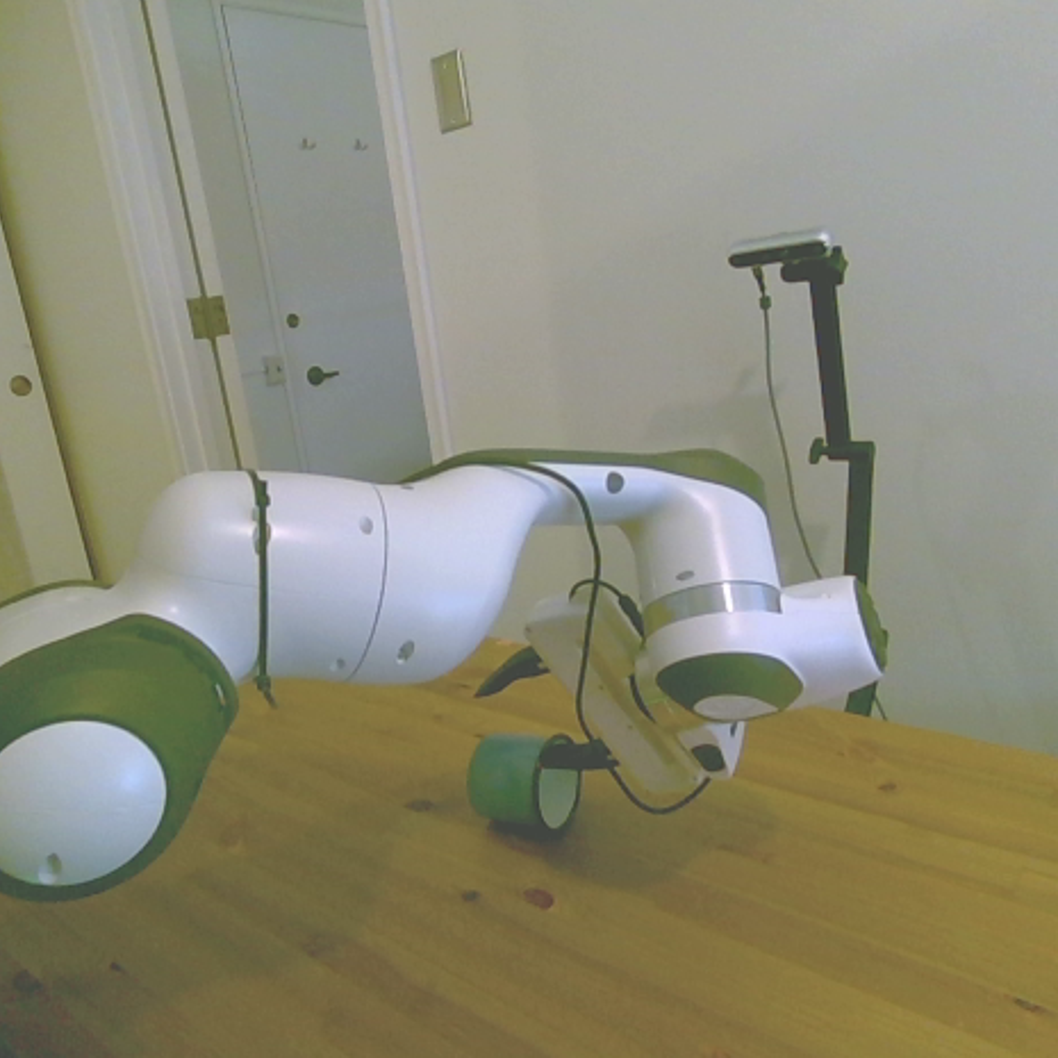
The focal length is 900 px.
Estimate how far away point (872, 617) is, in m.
0.597
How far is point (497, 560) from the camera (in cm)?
46.9
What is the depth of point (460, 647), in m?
0.453
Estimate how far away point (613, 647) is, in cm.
70.3
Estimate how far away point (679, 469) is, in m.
0.596
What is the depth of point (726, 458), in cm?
60.6
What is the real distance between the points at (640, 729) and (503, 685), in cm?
12.5
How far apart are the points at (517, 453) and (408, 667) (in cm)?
15.3
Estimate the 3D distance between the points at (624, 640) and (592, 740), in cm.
14.0
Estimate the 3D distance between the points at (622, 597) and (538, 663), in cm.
10.9
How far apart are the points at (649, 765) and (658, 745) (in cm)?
2.5
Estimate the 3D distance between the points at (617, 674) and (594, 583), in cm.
8.0
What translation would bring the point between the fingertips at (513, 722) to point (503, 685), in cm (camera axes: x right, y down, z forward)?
-0.9, -4.0, -3.7
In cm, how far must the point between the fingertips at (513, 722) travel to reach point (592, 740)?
7.6
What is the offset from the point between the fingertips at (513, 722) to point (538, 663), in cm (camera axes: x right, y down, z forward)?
2.0, -6.6, -6.9
